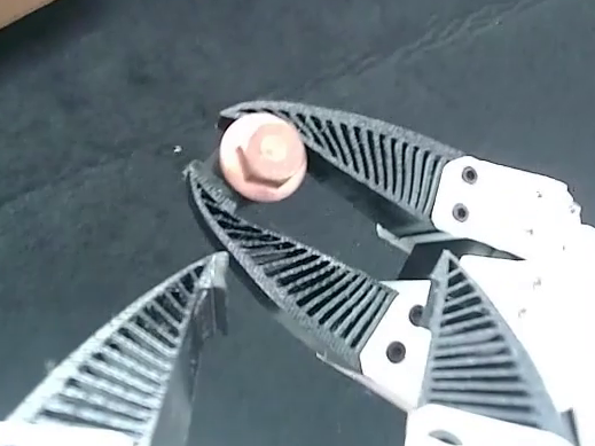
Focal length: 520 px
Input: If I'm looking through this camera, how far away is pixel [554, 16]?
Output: About 33.9 centimetres
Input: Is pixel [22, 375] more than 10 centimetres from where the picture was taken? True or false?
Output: True
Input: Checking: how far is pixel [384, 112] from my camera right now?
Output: About 30.8 centimetres
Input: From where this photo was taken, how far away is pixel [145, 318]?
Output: About 9.6 centimetres
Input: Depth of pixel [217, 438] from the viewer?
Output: About 27.3 centimetres
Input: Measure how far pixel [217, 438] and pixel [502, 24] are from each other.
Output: About 29.6 centimetres
